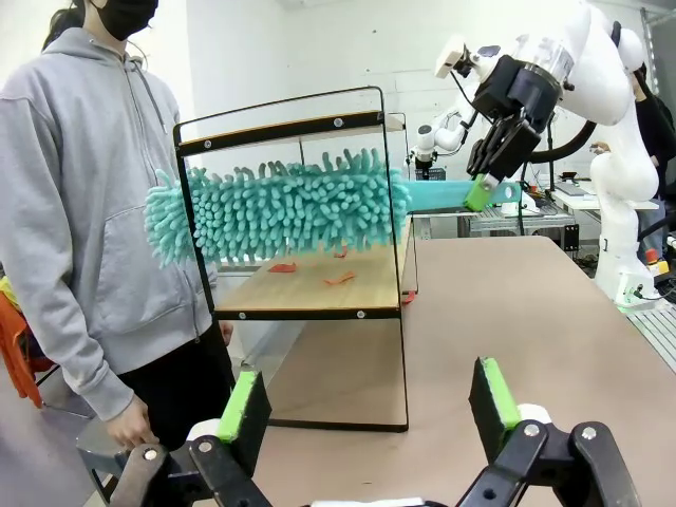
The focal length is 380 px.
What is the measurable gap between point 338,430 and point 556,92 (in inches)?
18.53

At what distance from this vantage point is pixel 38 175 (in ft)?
1.28

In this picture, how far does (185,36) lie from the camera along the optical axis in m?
1.70

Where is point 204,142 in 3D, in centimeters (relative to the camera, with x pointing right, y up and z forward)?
(-12.4, 10.8, 32.8)

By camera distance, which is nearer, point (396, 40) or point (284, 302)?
point (284, 302)

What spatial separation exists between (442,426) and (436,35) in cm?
331.7

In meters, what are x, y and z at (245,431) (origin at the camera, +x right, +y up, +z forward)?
(-0.029, -0.054, 0.110)

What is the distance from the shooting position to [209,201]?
372 mm

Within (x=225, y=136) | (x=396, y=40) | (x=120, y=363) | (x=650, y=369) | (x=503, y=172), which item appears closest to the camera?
(x=225, y=136)

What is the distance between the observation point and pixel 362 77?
306.5 cm

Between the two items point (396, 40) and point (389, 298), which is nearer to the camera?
point (389, 298)

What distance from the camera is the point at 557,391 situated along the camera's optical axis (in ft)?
1.37

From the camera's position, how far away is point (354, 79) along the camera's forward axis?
10.117 ft

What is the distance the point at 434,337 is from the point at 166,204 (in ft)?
1.46

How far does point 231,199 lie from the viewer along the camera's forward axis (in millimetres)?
371

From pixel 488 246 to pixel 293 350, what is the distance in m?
0.65

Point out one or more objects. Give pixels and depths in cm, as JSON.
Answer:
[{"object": "grey hoodie", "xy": [73, 191], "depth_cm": 45.9}, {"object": "teal chenille duster", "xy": [285, 207], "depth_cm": 37.2}]

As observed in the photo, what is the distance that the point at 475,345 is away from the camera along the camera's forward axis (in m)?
0.56
